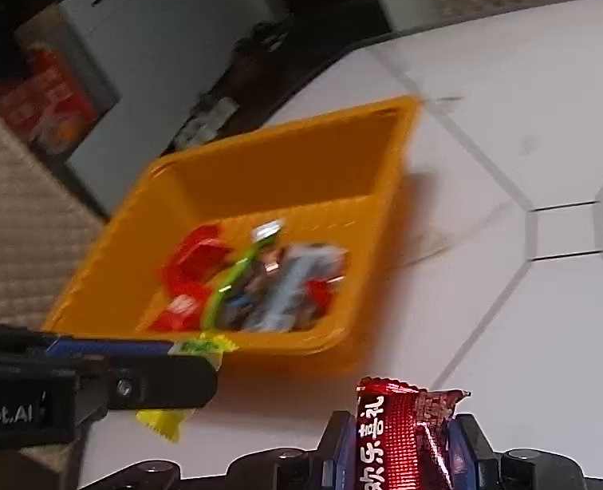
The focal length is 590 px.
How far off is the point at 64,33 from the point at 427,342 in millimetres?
2254

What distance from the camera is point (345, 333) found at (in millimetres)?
286

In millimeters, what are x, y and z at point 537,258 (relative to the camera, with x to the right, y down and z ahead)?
(143, 7, 344)

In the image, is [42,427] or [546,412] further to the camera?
[546,412]

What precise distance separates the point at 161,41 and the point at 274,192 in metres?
2.334

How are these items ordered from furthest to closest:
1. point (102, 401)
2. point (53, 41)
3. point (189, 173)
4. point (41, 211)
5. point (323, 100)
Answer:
point (53, 41) → point (41, 211) → point (323, 100) → point (189, 173) → point (102, 401)

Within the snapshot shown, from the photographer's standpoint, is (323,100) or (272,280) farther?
(323,100)

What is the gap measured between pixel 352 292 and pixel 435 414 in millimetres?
165

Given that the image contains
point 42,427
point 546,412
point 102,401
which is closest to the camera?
point 42,427

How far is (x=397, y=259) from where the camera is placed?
0.402m

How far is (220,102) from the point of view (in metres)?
2.687

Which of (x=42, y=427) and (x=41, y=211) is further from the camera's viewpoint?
(x=41, y=211)

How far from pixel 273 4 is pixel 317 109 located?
2.894 m

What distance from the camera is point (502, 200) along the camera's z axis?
394mm

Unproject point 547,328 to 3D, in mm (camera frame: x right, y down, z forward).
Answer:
(134, 45, 306)

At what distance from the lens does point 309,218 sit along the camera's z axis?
0.482m

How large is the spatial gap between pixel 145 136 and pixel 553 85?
2.213 meters

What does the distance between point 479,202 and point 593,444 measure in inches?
7.96

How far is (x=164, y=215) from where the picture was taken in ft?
1.767

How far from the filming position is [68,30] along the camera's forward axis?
213.0 cm

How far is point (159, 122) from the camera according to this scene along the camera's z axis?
2539 millimetres

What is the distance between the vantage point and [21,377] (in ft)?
0.473

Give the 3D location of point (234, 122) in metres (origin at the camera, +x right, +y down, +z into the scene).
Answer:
(-0.313, -0.551, 2.652)
